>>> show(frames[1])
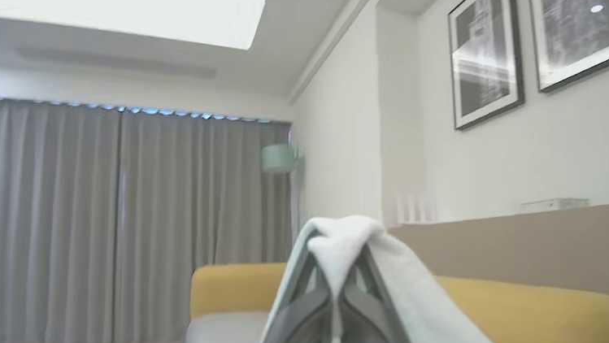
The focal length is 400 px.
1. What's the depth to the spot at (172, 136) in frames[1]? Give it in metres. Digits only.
3.81
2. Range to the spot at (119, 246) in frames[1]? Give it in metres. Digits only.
3.50
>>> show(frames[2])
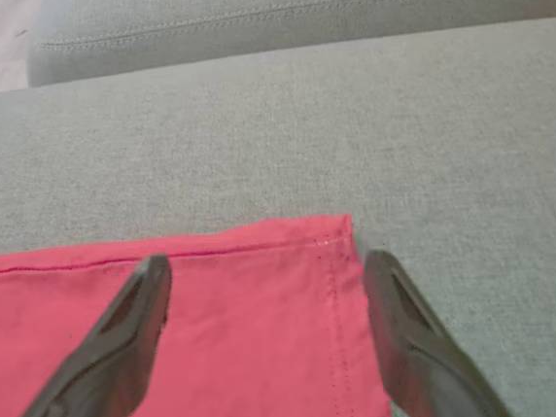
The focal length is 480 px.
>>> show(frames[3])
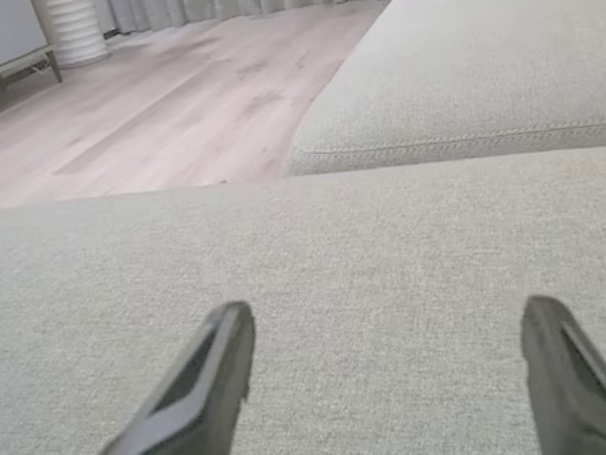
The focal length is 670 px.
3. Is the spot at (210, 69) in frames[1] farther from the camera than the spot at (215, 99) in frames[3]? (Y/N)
Y
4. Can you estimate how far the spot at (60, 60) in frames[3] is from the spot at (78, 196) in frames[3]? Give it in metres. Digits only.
1.90
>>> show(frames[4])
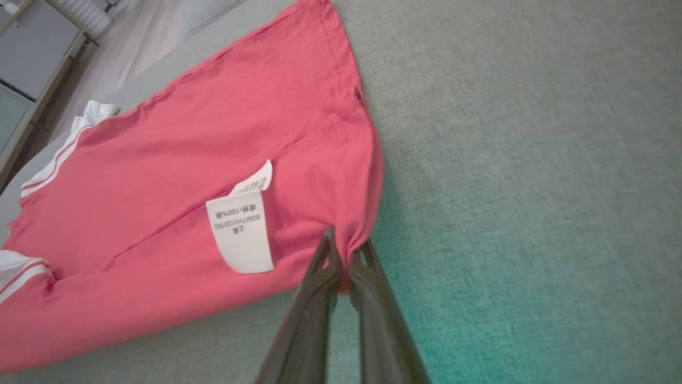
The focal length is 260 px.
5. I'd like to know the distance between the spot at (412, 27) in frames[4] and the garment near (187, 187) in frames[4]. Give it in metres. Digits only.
0.18
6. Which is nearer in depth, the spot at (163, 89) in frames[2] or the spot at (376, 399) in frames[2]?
spot at (376, 399) in frames[2]
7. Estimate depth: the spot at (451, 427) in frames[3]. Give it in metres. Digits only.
0.22
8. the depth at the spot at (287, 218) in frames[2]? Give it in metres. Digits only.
0.21
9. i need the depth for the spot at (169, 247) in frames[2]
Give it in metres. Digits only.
0.20
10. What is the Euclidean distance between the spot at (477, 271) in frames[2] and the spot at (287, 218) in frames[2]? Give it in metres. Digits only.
0.08
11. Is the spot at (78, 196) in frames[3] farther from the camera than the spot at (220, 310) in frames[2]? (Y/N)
Y
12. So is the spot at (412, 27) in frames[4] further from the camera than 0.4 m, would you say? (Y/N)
N
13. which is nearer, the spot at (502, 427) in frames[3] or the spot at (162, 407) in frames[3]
spot at (162, 407) in frames[3]
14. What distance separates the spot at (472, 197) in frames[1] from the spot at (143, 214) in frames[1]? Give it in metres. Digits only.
2.87
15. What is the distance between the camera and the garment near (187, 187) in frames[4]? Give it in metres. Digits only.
0.18
